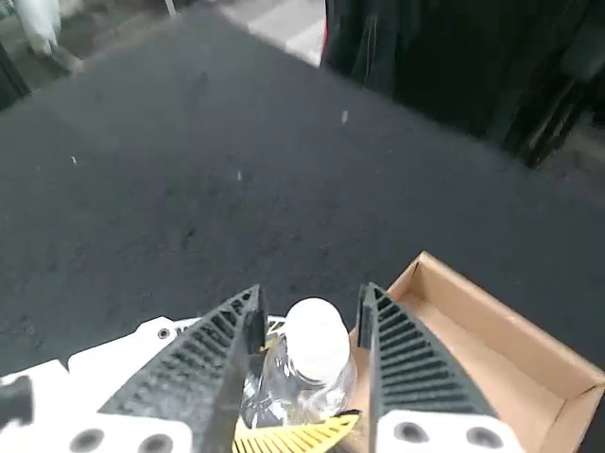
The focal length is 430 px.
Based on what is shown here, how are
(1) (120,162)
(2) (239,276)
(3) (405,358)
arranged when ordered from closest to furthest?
(3) (405,358) < (2) (239,276) < (1) (120,162)

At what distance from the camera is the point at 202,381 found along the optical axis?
0.090 m

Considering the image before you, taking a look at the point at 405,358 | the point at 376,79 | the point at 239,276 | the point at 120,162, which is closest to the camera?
the point at 405,358

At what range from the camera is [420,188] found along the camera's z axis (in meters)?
0.449

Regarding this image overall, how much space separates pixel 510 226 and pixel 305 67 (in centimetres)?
32.0

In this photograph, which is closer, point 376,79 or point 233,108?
point 233,108

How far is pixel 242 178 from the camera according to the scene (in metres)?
0.466

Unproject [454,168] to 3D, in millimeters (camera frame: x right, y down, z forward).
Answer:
(168, -56, 461)

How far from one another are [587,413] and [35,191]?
541 mm

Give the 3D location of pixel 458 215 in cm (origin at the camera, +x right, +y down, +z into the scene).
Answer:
(16.0, -0.5, 42.8)

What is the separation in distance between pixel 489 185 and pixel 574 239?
0.092 metres

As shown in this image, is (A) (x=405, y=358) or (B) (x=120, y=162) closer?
(A) (x=405, y=358)

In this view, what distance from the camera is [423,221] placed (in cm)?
42.6

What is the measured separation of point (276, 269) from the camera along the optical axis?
40.3 centimetres

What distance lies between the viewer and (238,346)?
0.105m

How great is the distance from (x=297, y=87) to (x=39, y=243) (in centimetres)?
33.9

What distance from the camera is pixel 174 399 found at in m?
0.086

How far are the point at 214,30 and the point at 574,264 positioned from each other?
0.536 meters

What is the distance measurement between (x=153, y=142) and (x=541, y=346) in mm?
432

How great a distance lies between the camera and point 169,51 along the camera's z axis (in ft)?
1.953

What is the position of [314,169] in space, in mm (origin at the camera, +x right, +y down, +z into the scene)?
(18, -56, 468)

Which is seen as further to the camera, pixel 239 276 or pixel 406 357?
pixel 239 276

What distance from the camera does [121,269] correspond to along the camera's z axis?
0.408 meters
